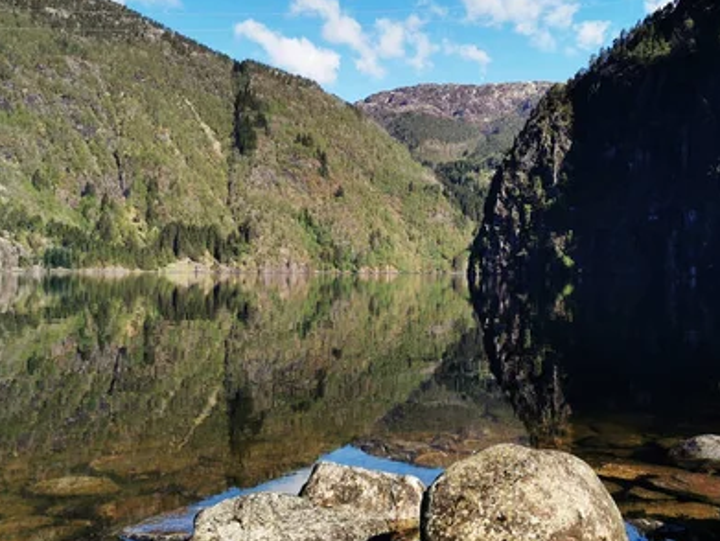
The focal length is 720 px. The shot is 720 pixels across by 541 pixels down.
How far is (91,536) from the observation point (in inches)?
702

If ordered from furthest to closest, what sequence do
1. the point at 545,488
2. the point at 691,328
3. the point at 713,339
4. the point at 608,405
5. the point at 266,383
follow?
the point at 691,328, the point at 713,339, the point at 266,383, the point at 608,405, the point at 545,488

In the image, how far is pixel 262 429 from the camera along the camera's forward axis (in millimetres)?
29047

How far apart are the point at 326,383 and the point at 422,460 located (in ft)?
48.3

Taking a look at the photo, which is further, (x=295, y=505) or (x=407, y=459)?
(x=407, y=459)

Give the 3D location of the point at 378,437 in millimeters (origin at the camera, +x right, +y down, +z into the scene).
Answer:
(787, 6623, 28781)

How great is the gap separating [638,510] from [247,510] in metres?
9.96

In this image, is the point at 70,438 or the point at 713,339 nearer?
the point at 70,438

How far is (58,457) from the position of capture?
81.5 feet

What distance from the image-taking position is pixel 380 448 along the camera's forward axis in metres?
27.1

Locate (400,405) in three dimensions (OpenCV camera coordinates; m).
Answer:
(2.01, 6.51, 34.68)

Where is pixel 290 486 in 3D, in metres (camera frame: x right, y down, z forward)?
(-2.03, 6.44, 21.88)

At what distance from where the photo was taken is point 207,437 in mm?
27779

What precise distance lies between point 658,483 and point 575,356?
2912 centimetres

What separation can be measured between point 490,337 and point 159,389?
114 feet

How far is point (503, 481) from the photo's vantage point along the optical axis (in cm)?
1305

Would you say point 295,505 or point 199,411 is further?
point 199,411

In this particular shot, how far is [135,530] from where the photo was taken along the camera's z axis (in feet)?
59.3

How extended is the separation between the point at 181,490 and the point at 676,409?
69.6 ft

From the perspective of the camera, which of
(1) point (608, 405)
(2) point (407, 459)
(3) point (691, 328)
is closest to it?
(2) point (407, 459)

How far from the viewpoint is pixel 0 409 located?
105ft

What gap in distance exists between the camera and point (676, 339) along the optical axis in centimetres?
5801

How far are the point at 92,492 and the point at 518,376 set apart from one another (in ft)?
87.6
